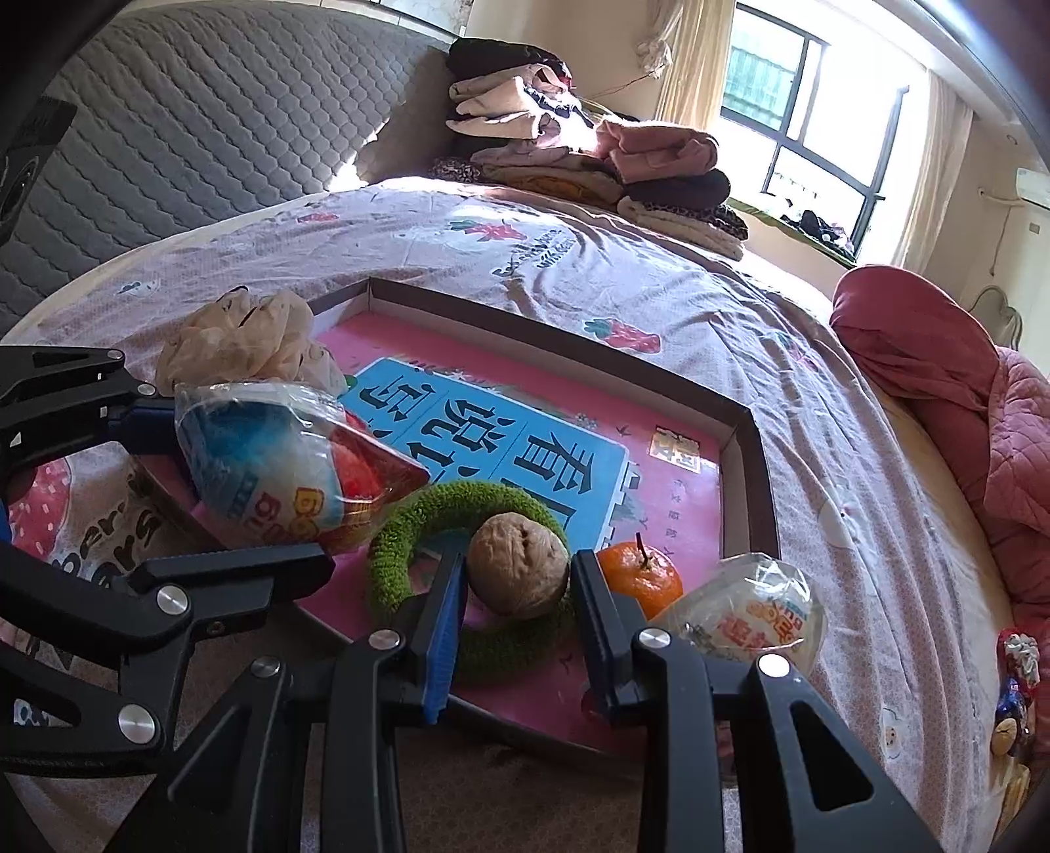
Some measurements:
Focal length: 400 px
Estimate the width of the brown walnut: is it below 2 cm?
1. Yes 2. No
2. No
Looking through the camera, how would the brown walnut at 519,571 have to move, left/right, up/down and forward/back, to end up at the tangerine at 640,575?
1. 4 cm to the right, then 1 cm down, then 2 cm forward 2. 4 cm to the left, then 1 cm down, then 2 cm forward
1. 4 cm to the right, then 1 cm down, then 2 cm forward
